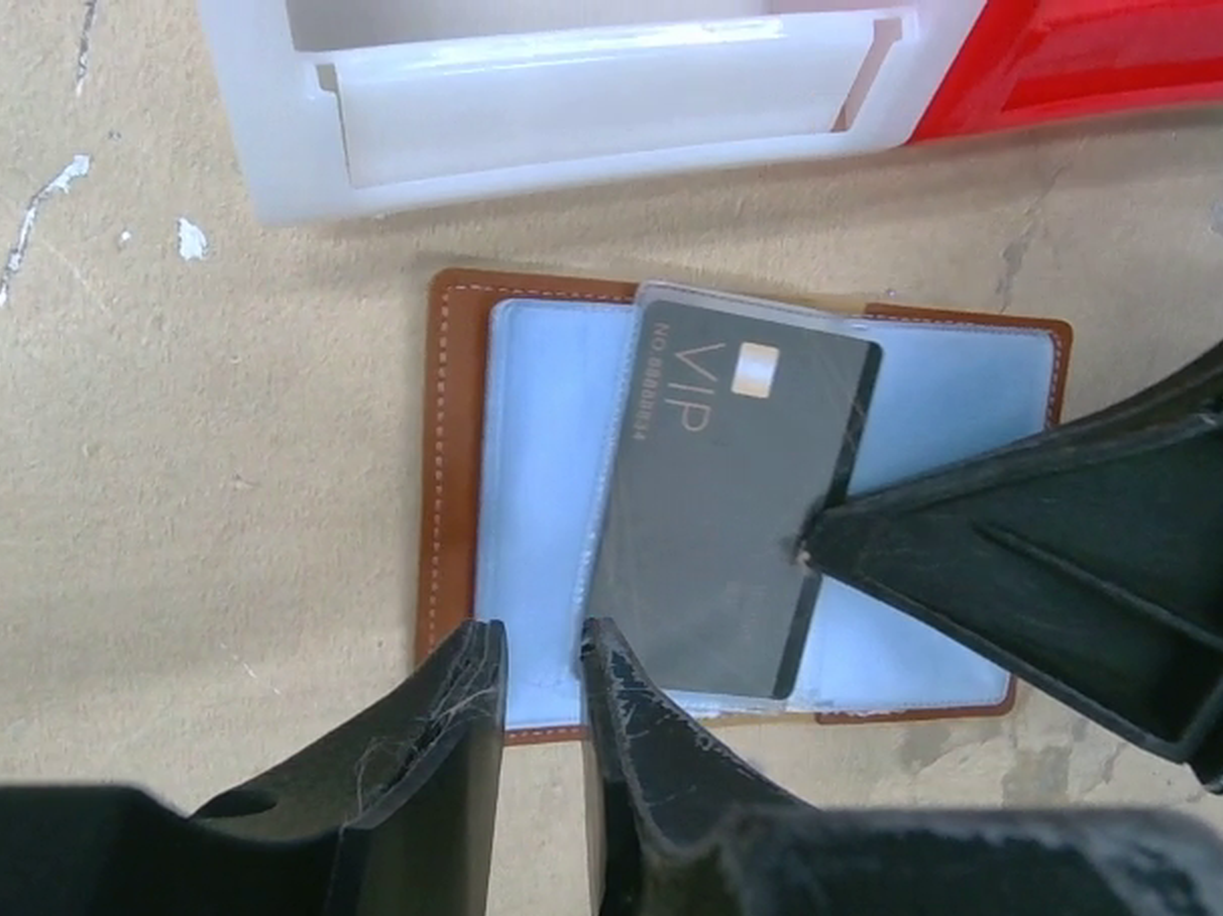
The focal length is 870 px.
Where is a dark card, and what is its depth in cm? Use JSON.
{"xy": [747, 394], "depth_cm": 19.0}
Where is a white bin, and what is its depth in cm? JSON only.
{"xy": [410, 101], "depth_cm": 12.7}
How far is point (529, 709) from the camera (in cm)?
19.6
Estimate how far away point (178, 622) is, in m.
0.172
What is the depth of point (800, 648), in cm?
20.9
